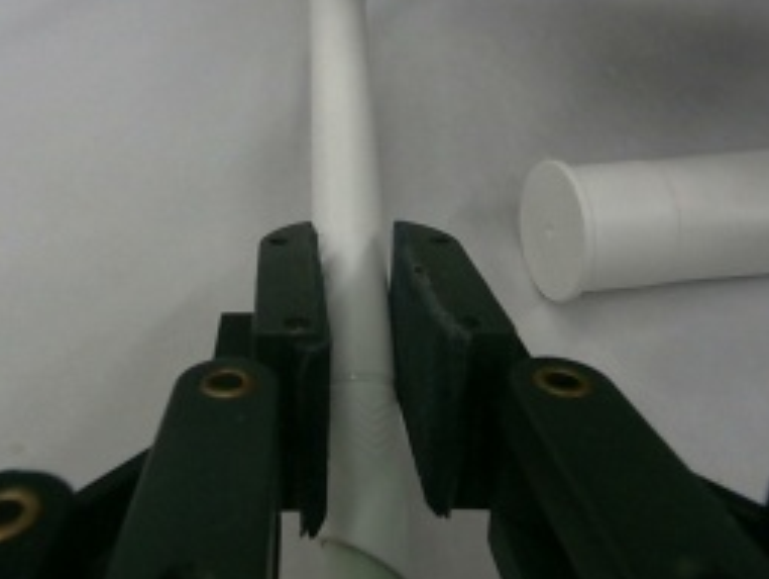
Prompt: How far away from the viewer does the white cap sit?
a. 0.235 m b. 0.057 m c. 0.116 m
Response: c.

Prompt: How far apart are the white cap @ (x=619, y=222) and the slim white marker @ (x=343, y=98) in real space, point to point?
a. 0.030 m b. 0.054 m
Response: b.

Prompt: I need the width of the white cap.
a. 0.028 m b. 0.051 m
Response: a.

